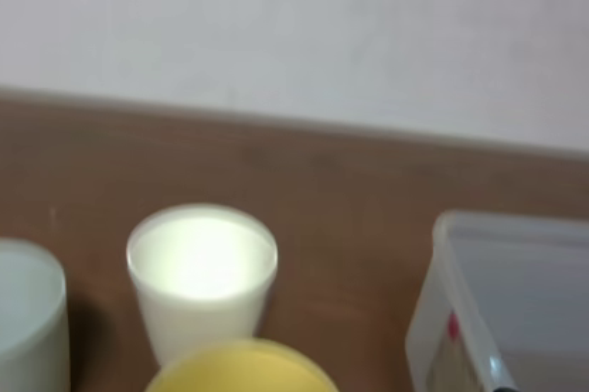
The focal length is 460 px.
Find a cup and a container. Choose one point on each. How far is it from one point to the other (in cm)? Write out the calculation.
Cup: pixel (200, 246), depth ≈ 28.3 cm
Container: pixel (558, 316), depth ≈ 29.9 cm
Offset across the image ≈ 23.7 cm
Depth offset = 29.9 − 28.3 = 1.6 cm
Straight-line distance = √(offset across the image² + depth offset²) = √(23.7² + 1.6²) = 23.8 cm
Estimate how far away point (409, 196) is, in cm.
46.9
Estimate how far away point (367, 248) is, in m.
0.395
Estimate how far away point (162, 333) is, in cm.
24.6
